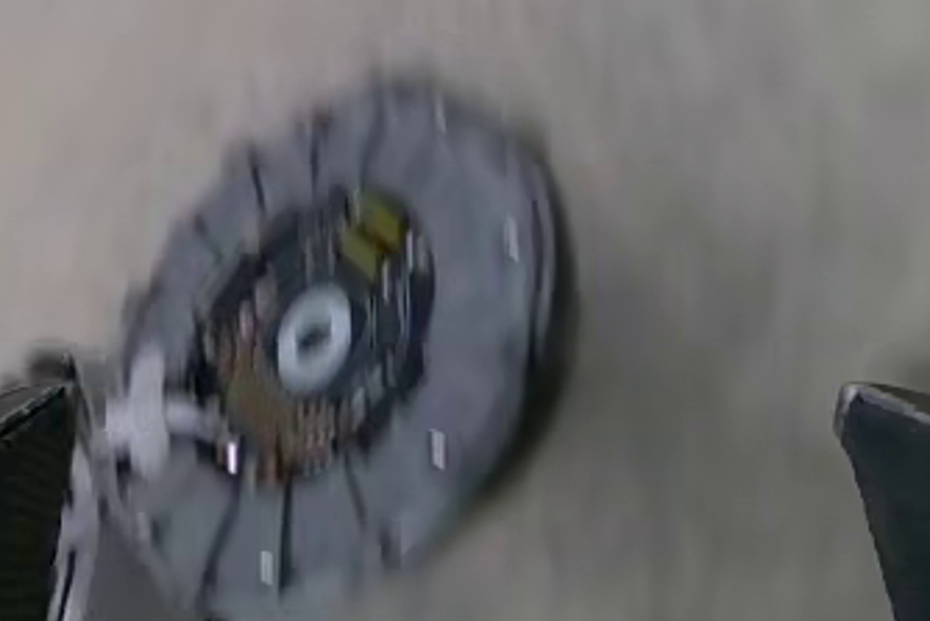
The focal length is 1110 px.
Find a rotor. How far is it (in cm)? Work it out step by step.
Location: (329, 341)
Edges: (162, 583), (505, 127)
Span in pixels = √((505 − 162)² + (583 − 127)²) = 571 px
True span ≈ 8.5 cm
Distance = focal length × true span ÷ span in pixels = 1110 × 8.5 ÷ 571 = 16.5 cm
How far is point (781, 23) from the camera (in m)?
0.128
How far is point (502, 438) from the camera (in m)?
0.135
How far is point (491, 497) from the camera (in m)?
0.143
